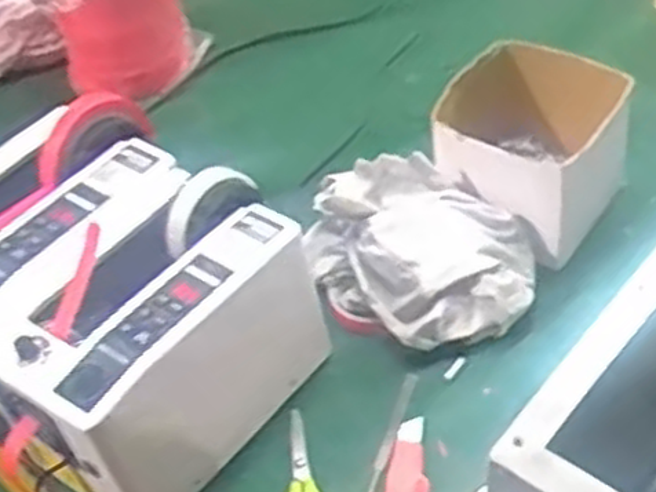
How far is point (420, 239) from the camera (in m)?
0.744
